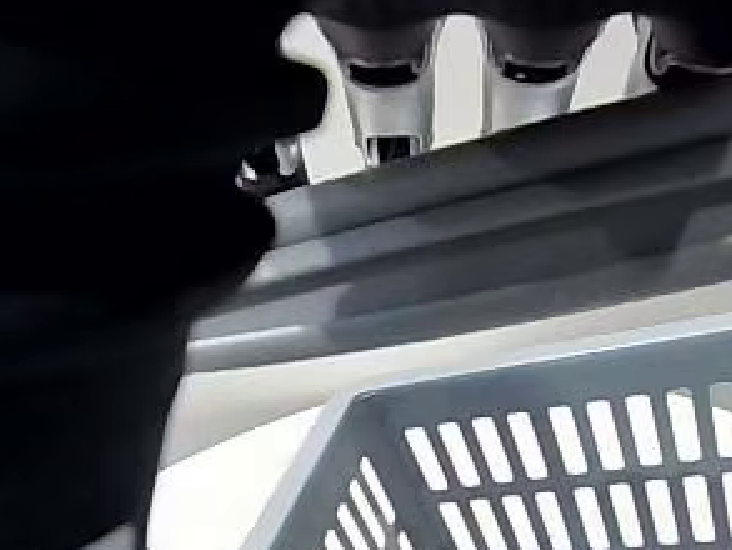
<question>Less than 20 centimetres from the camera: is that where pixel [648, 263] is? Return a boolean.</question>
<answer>True</answer>
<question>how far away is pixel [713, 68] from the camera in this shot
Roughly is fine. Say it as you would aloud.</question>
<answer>Nine centimetres.</answer>
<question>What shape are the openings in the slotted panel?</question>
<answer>Narrow, rounded rectangles</answer>
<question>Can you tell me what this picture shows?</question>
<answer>A close view shows a grey object with rows of slots at the lower right, a ridged grey band running across above it, pale upright shapes at the top, and a large black area covering the left side.</answer>
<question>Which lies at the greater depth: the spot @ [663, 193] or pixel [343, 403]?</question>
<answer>Pixel [343, 403].</answer>
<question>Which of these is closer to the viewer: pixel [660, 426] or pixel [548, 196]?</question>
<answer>Pixel [548, 196].</answer>
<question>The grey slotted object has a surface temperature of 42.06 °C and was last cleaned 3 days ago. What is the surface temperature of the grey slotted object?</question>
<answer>Its surface temperature is 42.06 °C.</answer>
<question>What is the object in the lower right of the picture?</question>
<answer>A grey slatted basket or crate</answer>
